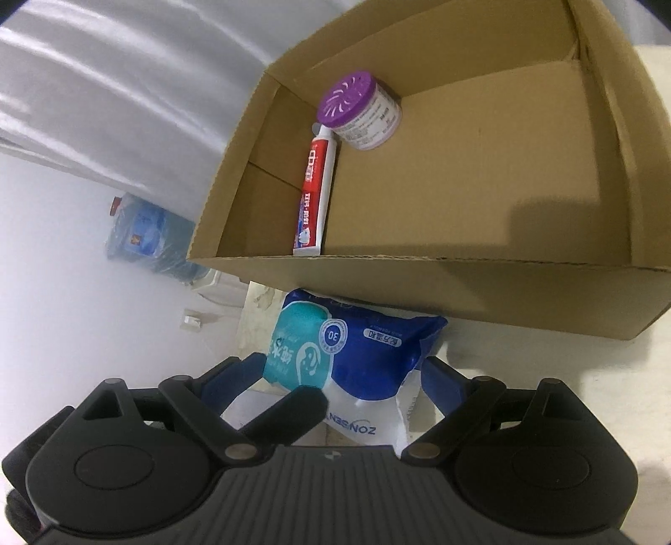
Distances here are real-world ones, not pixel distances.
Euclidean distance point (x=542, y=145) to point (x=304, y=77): 23.2cm
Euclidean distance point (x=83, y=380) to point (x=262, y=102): 116.1cm
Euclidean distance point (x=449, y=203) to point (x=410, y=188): 4.0cm
